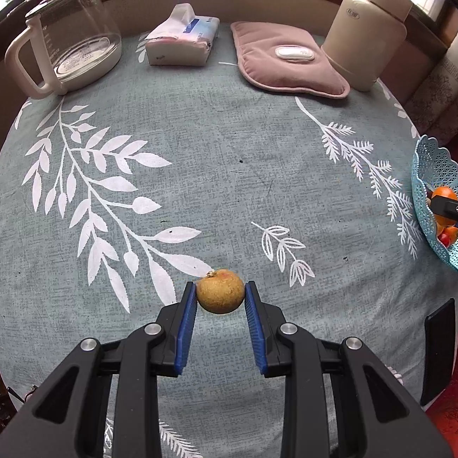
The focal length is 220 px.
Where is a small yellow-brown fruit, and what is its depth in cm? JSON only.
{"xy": [219, 290], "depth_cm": 10.7}
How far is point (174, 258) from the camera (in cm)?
18.9
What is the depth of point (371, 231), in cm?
20.4
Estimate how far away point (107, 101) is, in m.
0.226
